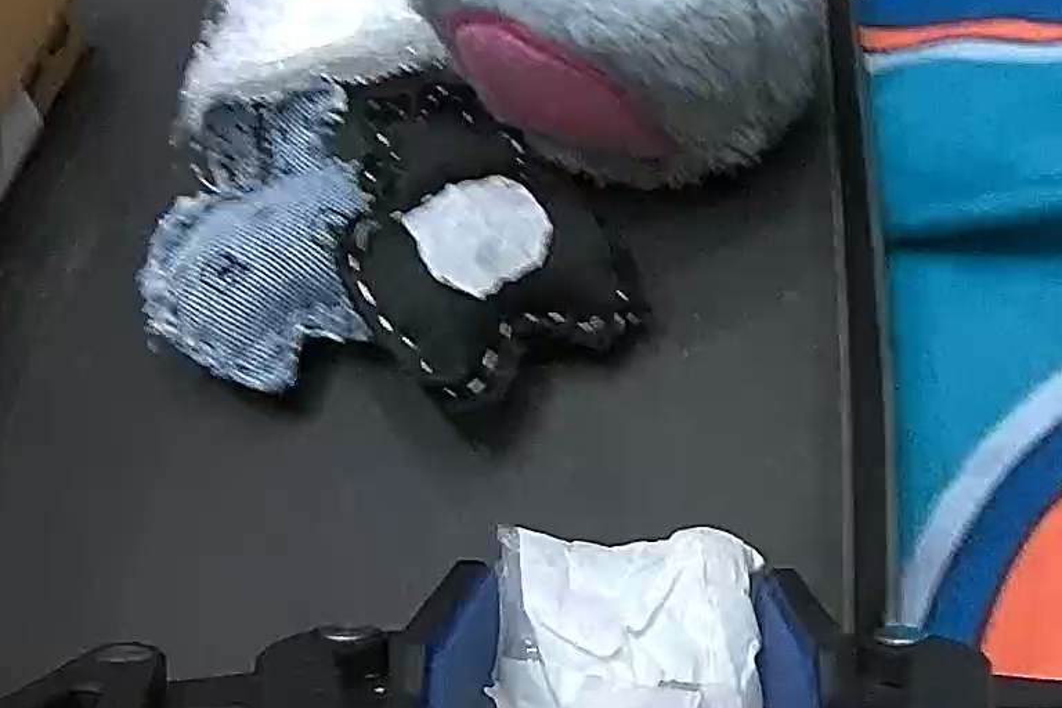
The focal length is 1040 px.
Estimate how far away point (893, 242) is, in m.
0.212
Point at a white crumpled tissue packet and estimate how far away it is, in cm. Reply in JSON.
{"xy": [627, 672], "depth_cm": 12.2}
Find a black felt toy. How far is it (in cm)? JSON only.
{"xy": [466, 271], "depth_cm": 19.0}
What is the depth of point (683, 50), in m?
0.187
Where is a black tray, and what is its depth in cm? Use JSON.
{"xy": [181, 508], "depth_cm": 19.3}
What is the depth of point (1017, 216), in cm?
20.1
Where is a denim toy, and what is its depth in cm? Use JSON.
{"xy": [245, 286], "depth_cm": 19.8}
